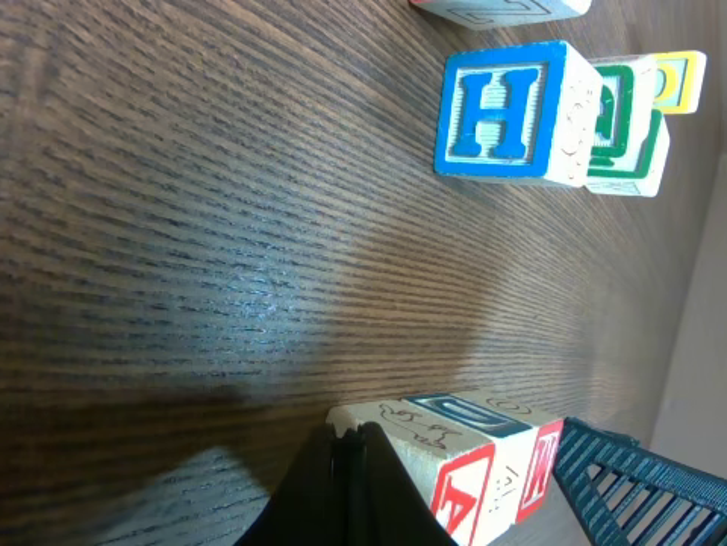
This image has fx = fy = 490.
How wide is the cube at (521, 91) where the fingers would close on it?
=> Approximately 1.6 in
